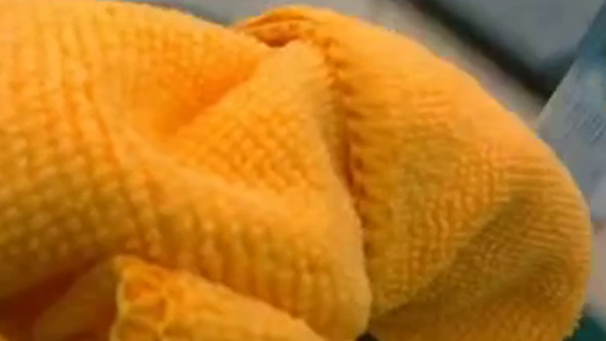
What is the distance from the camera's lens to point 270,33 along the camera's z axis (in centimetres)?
8.9

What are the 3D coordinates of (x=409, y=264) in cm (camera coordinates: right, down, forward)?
(1.6, 1.4, 8.6)

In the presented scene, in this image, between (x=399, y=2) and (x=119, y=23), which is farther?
(x=399, y=2)

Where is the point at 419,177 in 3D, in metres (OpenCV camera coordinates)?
(0.017, 0.001, 0.086)

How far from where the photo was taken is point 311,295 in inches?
2.59

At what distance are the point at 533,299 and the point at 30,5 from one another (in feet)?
0.324

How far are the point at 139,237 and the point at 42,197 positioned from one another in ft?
0.038

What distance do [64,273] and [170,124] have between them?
0.077ft

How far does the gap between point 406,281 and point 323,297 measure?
24mm

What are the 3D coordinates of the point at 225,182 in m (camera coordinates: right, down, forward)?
(-0.010, 0.001, 0.068)

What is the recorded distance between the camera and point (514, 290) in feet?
0.353

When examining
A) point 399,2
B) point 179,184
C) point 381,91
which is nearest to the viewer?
point 179,184

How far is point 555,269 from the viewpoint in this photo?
108 millimetres

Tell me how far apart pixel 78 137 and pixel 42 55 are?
0.48 inches

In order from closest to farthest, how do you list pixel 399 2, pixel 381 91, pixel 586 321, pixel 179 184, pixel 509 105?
pixel 179 184, pixel 381 91, pixel 586 321, pixel 509 105, pixel 399 2

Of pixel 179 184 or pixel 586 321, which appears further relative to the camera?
pixel 586 321

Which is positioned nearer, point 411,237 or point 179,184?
point 179,184

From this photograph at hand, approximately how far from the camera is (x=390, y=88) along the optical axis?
0.085 m

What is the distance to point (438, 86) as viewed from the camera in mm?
90

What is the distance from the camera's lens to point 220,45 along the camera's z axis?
0.258ft

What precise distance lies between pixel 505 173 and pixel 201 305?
0.186ft

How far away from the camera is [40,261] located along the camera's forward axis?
5.8 centimetres

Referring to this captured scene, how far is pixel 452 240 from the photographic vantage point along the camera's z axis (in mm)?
90
